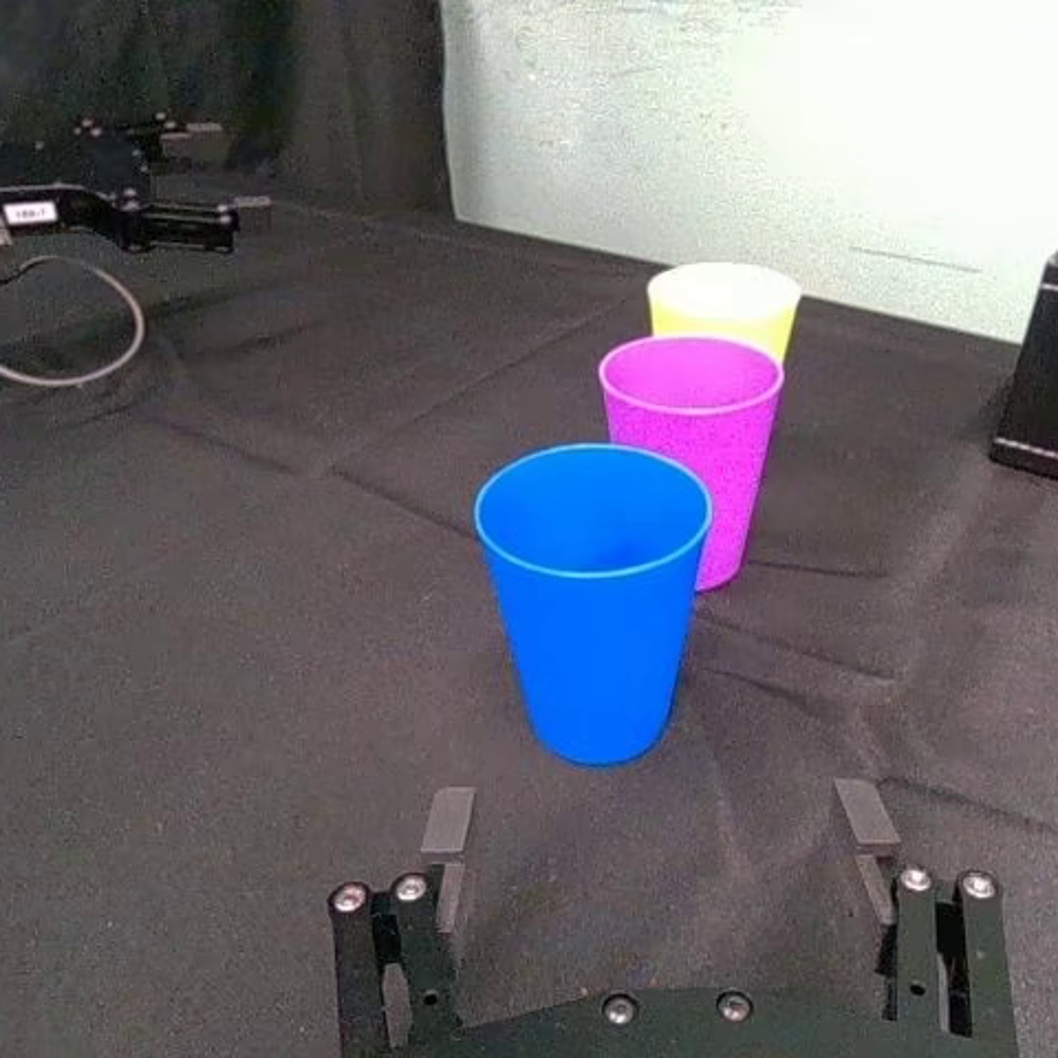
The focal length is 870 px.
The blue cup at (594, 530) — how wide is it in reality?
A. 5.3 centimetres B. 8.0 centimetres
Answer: A
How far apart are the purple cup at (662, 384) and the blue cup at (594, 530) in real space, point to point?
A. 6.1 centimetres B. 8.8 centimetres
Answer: B
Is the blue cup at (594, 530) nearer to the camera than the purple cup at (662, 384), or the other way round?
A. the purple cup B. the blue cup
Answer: B
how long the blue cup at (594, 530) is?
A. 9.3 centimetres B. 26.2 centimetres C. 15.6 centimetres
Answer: A
